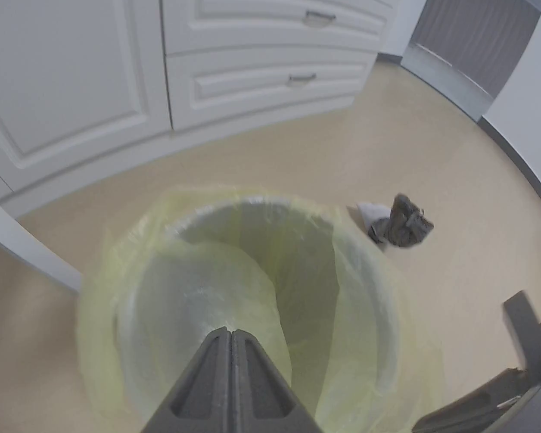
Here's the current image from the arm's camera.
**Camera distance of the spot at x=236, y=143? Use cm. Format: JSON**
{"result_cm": 62.2}

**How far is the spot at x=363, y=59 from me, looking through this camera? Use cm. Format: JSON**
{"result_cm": 69.9}

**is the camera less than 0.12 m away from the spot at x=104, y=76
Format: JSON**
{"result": false}

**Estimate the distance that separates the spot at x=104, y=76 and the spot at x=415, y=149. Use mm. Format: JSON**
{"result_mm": 1078}

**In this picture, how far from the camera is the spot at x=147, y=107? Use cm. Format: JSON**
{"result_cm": 39.2}

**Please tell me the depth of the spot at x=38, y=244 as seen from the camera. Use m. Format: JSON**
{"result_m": 0.145}

